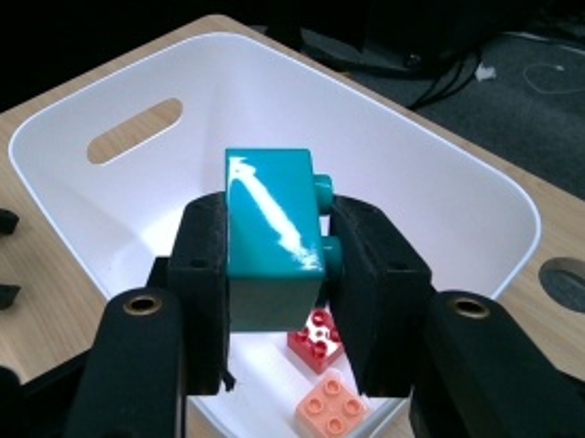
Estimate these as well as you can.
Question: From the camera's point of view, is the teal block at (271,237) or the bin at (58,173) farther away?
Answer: My answer is the bin.

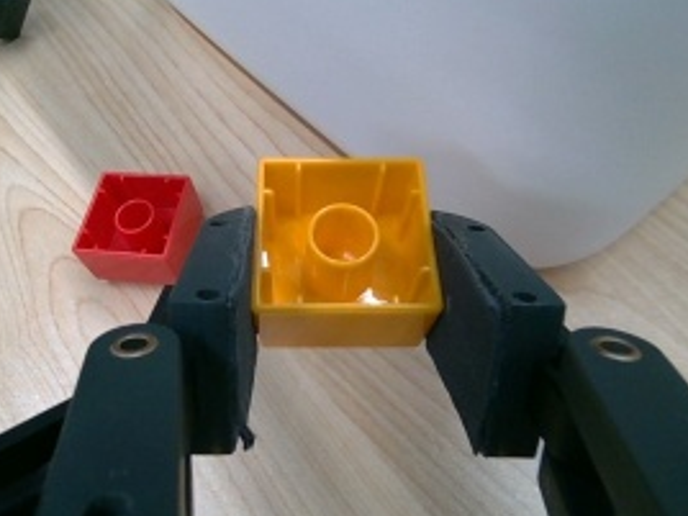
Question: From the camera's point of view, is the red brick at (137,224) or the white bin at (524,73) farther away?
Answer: My answer is the red brick.

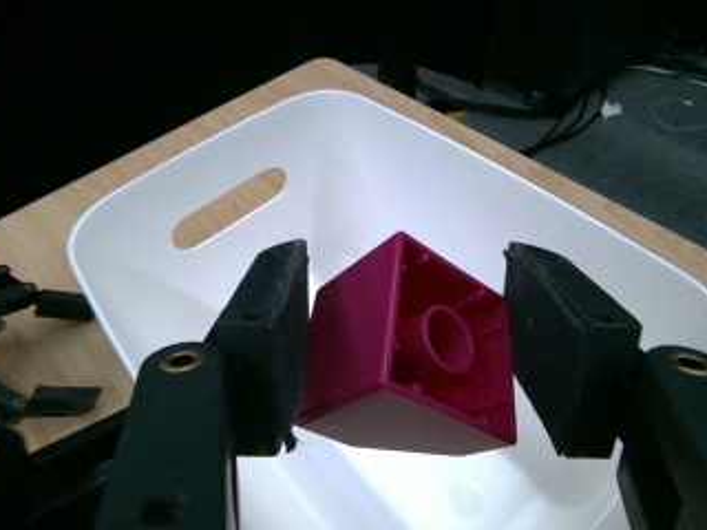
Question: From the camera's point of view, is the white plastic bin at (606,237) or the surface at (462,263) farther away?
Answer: My answer is the surface at (462,263).

